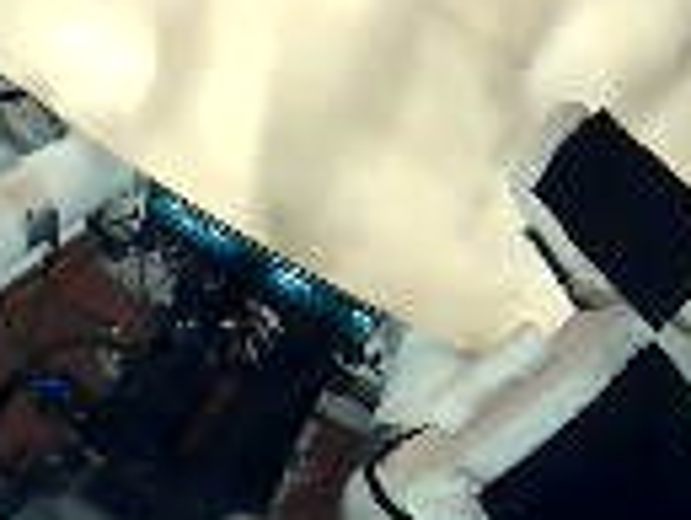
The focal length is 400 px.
Q: How much further away from here is the spot at pixel [463, 184] than the spot at pixel [474, 18]? In cm, please.
A: 7.4 centimetres
Q: How much further away from here is the spot at pixel [308, 50] than the spot at pixel [607, 18]? In cm, please.
A: 6.4 centimetres
Q: How much further away from here is the spot at pixel [24, 72] than the spot at pixel [613, 61]? In cm, please.
A: 16.2 centimetres
